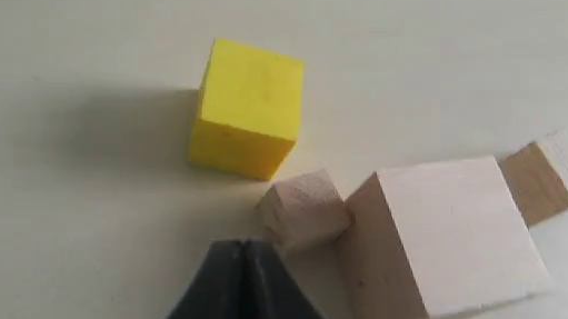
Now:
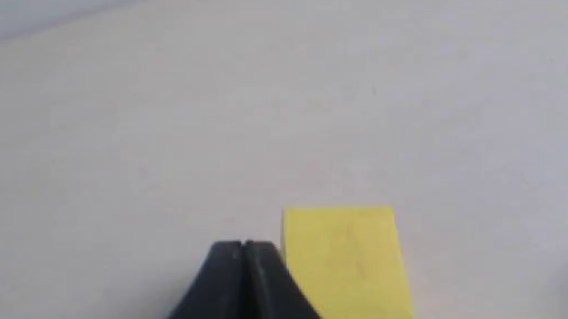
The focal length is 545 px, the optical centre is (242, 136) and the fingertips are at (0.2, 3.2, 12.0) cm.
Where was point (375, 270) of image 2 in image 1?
[276, 100]
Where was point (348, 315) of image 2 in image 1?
[244, 124]
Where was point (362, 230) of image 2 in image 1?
[276, 71]
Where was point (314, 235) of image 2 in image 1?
[235, 64]
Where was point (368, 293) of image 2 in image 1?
[266, 114]
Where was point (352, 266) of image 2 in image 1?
[260, 93]
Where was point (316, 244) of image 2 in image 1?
[235, 71]
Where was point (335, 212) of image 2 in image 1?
[257, 53]
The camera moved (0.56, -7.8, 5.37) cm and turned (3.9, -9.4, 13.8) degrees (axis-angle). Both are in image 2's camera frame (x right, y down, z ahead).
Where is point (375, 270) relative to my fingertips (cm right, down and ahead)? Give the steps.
Same point in image 1: (276, 100)
Lens distortion: small
Without the rotation = (276, 100) rotated by (-3.9, 9.4, -13.8) degrees = (361, 118)
Parallax in y = 118 - 270 = -152 px
Pixels from centre = 118 - 136 = -18 px
Depth = (focal length * move down - pixels from centre * move ahead) / parallax = (545 * (-7.8) - (-18) * 5.37) / (-152) = (-4251 - (-96.66)) / (-152) = -4154.34 / (-152) = 27.3 cm
Right of the camera = (x - centre x) * depth / focal length = (375 - 242) * 27.3 / 545 = 6.7 cm
Down from the camera = (y - centre y) * depth / focal length = (270 - 136) * 27.3 / 545 = 6.7 cm
Offset = (right, down, depth) - fingertips = (6.7, 6.7, 27.3) - (0.2, 3.2, 12.0) = (6.5, 3.5, 15.3) cm
Between the fingers? no
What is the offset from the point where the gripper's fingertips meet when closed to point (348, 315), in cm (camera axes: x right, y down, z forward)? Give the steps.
Same point in image 1: (244, 124)
Lens distortion: small
Without the rotation = (244, 124) rotated by (-3.9, 9.4, -13.8) degrees = (335, 150)
Parallax in y = 150 - 315 = -165 px
Pixels from centre = 150 - 136 = 14 px
Depth = (focal length * move down - pixels from centre * move ahead) / parallax = (545 * (-7.8) - 14 * 5.37) / (-165) = (-4251 - 75.18) / (-165) = -4326.18 / (-165) = 26.2 cm
Right of the camera = (x - centre x) * depth / focal length = (348 - 242) * 26.2 / 545 = 5.1 cm
Down from the camera = (y - centre y) * depth / focal length = (315 - 136) * 26.2 / 545 = 8.6 cm
Offset = (right, down, depth) - fingertips = (5.1, 8.6, 26.2) - (0.2, 3.2, 12.0) = (4.9, 5.4, 14.2) cm
Between the fingers? no
